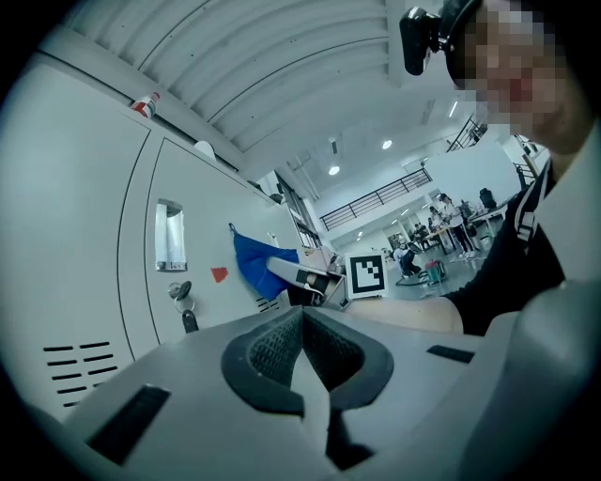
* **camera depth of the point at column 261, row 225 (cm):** 40.1
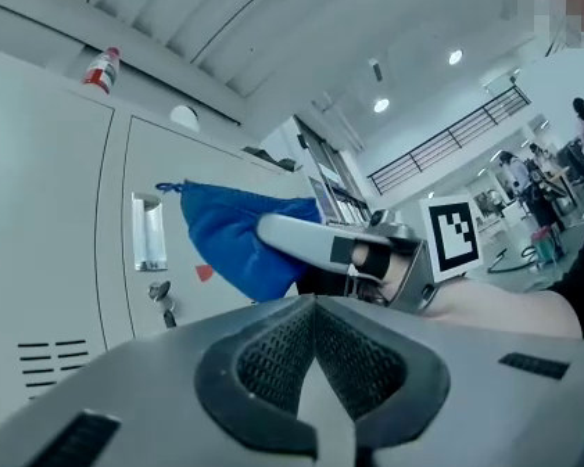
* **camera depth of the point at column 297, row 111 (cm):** 135.9
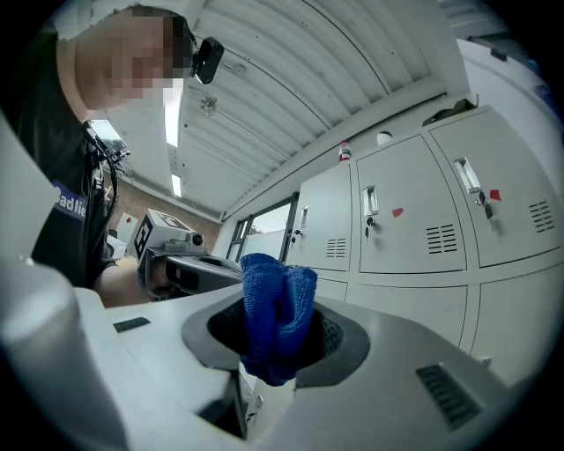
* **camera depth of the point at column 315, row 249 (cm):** 47.6
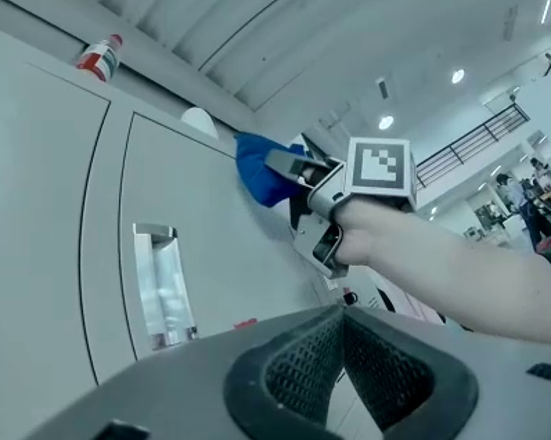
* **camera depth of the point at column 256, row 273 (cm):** 26.7
